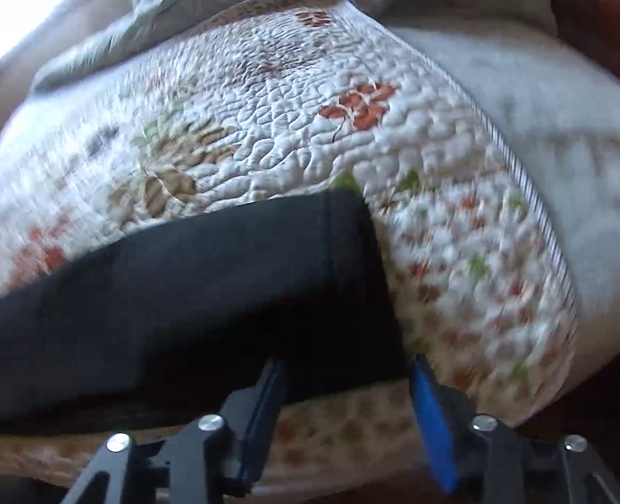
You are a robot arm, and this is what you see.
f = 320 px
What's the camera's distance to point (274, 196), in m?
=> 0.247 m
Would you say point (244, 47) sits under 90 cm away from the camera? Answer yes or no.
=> yes
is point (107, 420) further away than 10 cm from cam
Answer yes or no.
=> yes
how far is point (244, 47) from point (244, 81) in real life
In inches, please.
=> 5.5 in
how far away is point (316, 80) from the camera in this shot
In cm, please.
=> 32.8 cm
